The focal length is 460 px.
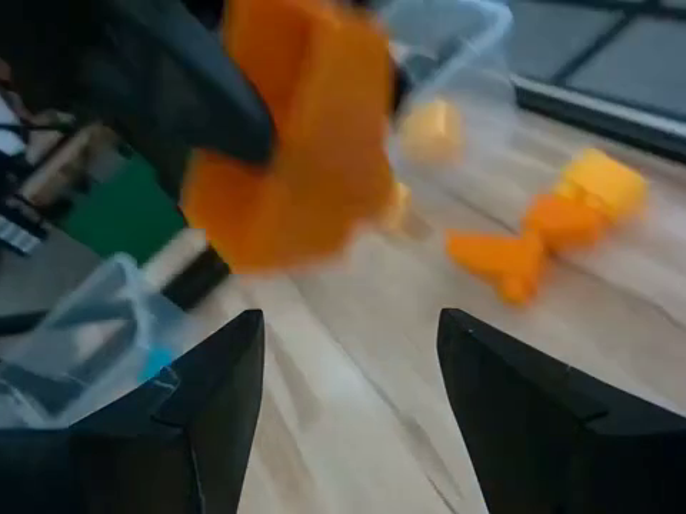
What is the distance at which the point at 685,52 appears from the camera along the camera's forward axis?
5.105 ft

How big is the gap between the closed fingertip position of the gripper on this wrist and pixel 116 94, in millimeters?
84

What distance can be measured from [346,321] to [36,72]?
443 mm

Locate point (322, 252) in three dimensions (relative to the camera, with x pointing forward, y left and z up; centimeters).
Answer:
(12.1, 0.6, 0.1)

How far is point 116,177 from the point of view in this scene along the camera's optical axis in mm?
1453

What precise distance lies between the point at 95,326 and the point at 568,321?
0.564 m

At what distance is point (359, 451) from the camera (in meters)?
0.438

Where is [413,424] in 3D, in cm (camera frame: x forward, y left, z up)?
(42.8, -6.4, -15.3)

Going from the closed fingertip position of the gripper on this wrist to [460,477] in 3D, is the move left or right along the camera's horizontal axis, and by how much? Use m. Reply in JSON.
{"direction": "right", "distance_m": 0.091}

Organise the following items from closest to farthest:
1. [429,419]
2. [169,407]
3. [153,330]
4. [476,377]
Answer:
[169,407], [476,377], [429,419], [153,330]

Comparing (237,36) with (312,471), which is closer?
(237,36)

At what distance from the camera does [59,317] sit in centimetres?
56.7

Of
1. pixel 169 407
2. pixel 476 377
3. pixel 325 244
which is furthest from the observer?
pixel 325 244

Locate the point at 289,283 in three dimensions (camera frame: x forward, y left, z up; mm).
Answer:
(611, 71, -35)

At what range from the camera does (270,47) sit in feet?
0.322

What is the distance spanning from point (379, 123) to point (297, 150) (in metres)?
0.022

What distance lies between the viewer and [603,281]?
41.6 cm

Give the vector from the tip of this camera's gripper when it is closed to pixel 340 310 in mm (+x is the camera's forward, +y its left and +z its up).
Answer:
(433, 8, -44)

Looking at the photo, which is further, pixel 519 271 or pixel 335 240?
pixel 519 271

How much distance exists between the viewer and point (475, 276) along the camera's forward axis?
482mm

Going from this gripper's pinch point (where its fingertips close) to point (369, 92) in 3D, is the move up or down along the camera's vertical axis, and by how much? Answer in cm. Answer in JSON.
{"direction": "up", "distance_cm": 5.3}

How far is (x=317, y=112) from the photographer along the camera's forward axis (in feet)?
0.308

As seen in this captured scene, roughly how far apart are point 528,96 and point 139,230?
137.0 centimetres

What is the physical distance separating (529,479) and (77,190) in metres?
1.696

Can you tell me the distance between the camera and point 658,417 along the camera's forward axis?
0.063m

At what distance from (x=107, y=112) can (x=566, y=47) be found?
6.903 ft

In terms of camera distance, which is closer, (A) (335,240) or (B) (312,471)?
(A) (335,240)
